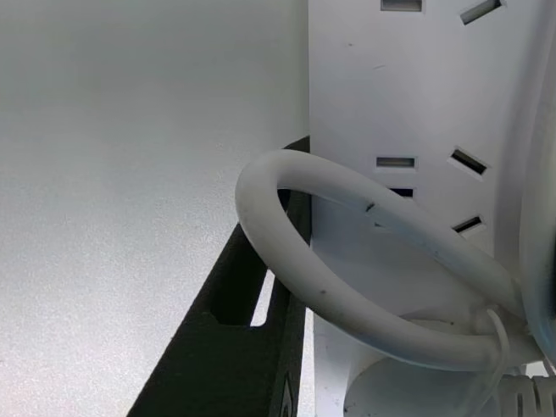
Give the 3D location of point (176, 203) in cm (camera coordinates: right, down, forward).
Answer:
(-2.7, -0.2, 16.1)

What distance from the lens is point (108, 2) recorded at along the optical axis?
0.147 meters

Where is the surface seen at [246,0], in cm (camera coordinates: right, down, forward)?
(-0.8, -5.4, 14.4)

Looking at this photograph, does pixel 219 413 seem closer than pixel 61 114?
Yes

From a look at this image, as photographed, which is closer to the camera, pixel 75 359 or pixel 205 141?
pixel 205 141

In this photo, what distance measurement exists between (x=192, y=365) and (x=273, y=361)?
11 millimetres

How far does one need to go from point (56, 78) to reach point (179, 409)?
106 millimetres

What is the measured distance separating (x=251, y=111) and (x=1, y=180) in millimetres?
69

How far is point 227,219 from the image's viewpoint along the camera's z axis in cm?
16.1

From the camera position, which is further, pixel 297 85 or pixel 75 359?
pixel 75 359

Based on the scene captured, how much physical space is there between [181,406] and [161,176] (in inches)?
3.53

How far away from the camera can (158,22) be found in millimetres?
147

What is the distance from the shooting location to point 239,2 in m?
0.145

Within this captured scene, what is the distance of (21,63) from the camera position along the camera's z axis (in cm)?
15.2

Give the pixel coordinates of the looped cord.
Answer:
(355,269)

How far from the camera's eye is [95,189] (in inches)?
6.32

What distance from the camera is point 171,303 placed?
16.9cm

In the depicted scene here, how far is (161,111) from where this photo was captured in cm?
15.4
